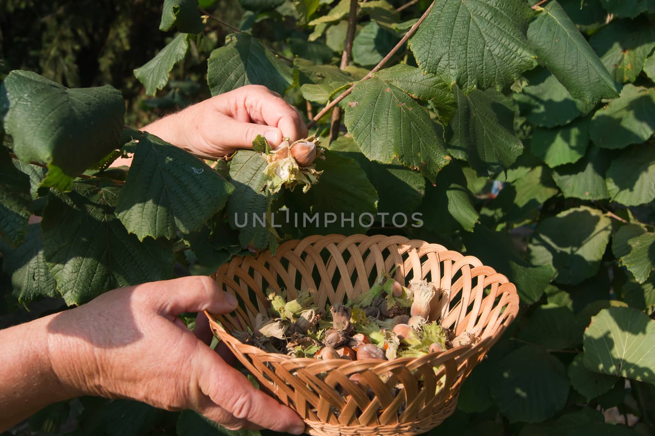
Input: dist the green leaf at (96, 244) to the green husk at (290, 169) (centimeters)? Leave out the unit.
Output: 14.9
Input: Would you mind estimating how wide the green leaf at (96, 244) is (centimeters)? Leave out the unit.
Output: 9.3
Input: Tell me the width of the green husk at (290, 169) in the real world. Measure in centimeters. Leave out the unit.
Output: 4.5
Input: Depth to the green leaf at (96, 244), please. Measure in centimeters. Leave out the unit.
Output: 54.2
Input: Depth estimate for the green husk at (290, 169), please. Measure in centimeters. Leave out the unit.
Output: 55.3
